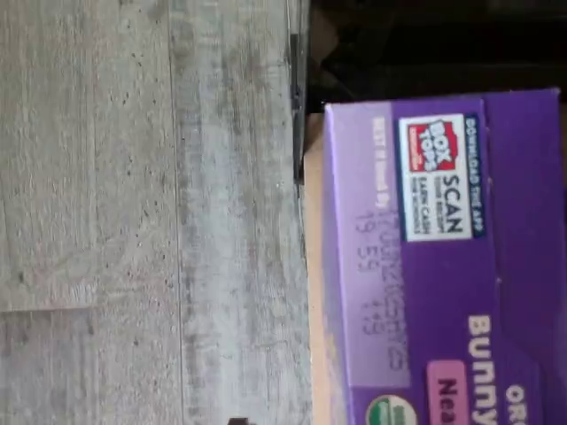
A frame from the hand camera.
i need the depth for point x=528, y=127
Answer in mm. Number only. 108
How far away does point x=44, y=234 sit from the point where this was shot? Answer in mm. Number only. 380
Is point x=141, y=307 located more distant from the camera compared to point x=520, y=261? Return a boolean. True
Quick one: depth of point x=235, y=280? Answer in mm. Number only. 379
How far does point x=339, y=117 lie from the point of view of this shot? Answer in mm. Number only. 109
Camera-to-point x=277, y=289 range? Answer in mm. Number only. 379
